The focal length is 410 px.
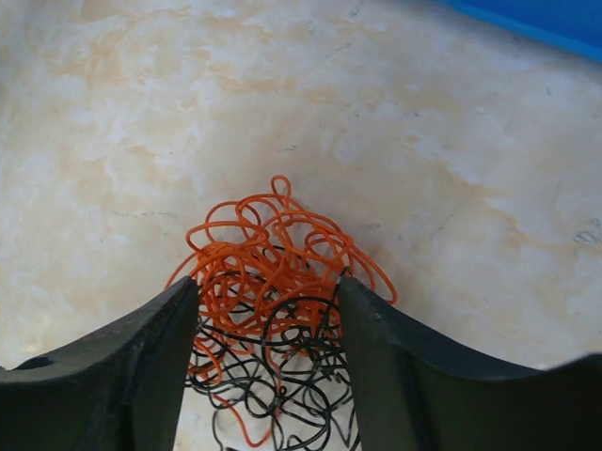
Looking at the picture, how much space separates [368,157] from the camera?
0.204 m

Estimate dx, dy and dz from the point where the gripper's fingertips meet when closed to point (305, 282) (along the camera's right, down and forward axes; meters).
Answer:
(0.013, 0.004, 0.036)

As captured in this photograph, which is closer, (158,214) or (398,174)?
(398,174)

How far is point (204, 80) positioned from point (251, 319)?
5.75 inches

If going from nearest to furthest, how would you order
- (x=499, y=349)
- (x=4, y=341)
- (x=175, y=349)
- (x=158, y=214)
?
(x=175, y=349) < (x=499, y=349) < (x=158, y=214) < (x=4, y=341)

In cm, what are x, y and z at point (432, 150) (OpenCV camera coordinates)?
(6.2, -3.5, 19.5)

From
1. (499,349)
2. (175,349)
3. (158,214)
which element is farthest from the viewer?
(158,214)

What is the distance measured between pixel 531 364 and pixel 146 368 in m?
0.156

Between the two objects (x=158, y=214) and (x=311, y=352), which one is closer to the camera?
(x=311, y=352)

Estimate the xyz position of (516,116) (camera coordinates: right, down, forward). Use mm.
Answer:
(96, -48, 185)

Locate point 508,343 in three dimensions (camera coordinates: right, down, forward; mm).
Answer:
(87, 50, 175)

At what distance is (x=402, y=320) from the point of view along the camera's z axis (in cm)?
10.1

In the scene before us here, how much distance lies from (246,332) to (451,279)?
96 mm

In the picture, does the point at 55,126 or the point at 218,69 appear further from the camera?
the point at 55,126

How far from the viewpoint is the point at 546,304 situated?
0.172 m

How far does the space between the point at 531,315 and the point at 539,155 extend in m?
0.069

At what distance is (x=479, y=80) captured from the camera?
0.192 metres

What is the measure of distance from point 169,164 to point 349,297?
0.517ft

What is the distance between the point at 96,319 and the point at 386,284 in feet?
0.578

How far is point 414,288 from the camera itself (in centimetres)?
18.9

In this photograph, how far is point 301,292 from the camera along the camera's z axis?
0.183 m

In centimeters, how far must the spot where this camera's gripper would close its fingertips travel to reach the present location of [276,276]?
3.1

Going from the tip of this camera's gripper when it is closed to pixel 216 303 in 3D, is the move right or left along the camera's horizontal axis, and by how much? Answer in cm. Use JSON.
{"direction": "left", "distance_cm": 2.8}

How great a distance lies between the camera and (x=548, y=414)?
0.043m

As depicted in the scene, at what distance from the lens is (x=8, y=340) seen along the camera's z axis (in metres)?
0.265

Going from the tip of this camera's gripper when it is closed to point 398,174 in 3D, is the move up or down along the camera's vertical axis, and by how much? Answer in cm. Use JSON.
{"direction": "up", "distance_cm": 4.6}

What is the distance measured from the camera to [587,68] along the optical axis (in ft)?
0.588
